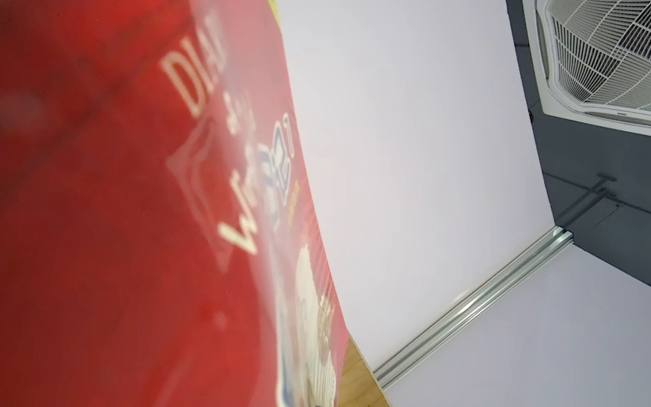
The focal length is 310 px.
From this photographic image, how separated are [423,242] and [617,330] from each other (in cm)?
36.6

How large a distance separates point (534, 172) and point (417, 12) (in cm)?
40.7

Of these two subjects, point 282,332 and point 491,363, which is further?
point 491,363

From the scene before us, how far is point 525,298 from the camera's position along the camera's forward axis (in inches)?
28.30

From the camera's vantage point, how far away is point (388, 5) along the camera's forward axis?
0.45 m

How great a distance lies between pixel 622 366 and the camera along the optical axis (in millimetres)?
591

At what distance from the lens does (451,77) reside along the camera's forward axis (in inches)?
20.88

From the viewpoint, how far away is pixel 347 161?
19.99 inches

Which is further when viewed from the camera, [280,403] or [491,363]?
[491,363]

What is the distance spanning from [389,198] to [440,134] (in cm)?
12.6

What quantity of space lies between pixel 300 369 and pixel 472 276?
746 millimetres

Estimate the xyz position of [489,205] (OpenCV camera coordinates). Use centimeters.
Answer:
(32.2, 0.9, 68.0)

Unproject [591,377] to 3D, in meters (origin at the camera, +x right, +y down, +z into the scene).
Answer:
(0.465, 0.291, 0.597)

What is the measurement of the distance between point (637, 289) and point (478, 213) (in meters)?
0.31

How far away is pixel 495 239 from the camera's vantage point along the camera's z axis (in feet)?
2.39

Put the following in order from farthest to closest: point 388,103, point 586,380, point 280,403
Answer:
point 586,380 → point 388,103 → point 280,403

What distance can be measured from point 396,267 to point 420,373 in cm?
25.4

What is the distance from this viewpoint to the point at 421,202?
0.61m

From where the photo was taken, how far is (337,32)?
0.43 m

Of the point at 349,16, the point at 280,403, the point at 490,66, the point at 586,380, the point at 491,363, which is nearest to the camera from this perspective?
the point at 280,403

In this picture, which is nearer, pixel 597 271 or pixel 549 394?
pixel 549 394

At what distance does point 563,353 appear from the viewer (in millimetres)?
634

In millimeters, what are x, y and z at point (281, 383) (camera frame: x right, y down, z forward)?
(-12, 45, 79)
